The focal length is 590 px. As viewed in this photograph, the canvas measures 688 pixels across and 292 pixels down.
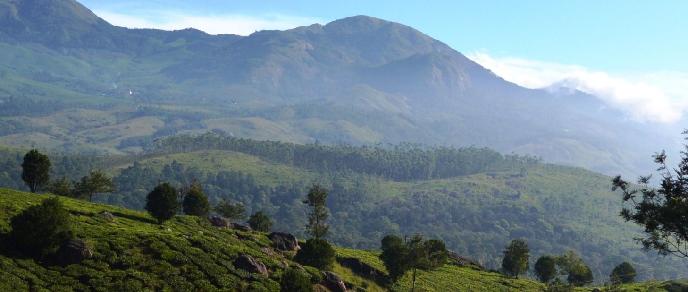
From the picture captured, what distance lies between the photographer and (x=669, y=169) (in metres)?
39.5

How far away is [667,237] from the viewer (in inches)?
1466

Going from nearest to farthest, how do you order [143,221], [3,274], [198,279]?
[3,274] → [198,279] → [143,221]

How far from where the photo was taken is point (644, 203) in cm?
3555

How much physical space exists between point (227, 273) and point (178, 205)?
740 inches

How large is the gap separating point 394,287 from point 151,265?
33363 mm

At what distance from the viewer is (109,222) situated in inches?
2747

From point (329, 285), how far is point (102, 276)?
26.7 metres

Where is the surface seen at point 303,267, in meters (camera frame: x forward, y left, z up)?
(73.30, 5.14, -14.68)

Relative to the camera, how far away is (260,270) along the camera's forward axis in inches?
2631

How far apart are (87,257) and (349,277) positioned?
33.6m

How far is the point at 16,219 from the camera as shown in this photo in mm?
54910

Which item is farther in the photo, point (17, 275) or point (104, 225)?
point (104, 225)

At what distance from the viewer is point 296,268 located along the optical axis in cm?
7001

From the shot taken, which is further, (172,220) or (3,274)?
(172,220)

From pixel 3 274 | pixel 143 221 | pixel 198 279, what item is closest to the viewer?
pixel 3 274

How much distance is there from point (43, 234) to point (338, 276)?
110 feet

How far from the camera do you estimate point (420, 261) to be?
80.8m

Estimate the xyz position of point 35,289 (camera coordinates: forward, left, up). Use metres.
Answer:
(49.84, 26.55, -12.28)

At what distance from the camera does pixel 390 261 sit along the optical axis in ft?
264

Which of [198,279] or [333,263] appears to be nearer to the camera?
[198,279]

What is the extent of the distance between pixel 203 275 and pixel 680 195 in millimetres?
43386

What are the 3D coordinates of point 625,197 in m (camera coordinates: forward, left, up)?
(35.21, -15.89, -2.82)
